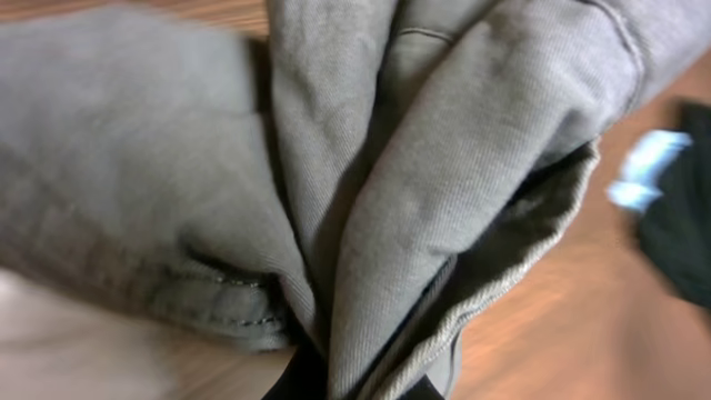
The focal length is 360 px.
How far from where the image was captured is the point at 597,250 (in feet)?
1.595

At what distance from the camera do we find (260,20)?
13.74 inches

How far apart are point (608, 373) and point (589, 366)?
3.6 cm

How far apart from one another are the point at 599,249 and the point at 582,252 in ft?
0.117

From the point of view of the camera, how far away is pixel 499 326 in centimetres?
39.6

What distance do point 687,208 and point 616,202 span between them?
0.509ft

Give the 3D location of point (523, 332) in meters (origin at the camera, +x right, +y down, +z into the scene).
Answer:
(0.190, 0.150, 0.408)

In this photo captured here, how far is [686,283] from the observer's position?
1.779 ft

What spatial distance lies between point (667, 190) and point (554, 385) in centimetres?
38.1

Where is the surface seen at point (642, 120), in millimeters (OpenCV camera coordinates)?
(478, -134, 596)

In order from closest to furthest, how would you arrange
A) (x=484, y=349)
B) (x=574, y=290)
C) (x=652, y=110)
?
1. (x=484, y=349)
2. (x=574, y=290)
3. (x=652, y=110)

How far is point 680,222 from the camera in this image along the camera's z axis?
558mm

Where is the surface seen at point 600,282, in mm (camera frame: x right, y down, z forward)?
(325, 109, 476)

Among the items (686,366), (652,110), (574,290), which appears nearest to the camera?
(574,290)

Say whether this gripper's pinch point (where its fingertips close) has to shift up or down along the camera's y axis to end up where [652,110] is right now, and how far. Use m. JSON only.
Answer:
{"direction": "up", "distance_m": 0.190}

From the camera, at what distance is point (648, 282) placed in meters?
0.518

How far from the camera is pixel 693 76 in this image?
2.292 feet

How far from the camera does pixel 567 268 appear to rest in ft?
1.495

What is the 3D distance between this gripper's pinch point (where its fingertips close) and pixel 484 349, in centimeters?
34.2

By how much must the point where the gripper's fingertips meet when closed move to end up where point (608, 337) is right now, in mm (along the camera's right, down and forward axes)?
(327, 143, 367)

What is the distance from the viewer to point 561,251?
45.8cm

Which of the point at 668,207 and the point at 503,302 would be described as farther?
the point at 668,207

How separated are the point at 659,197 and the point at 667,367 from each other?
0.810 feet

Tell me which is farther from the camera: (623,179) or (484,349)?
(623,179)

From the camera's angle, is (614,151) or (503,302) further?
(614,151)

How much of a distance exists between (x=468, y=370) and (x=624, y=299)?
28.3 centimetres
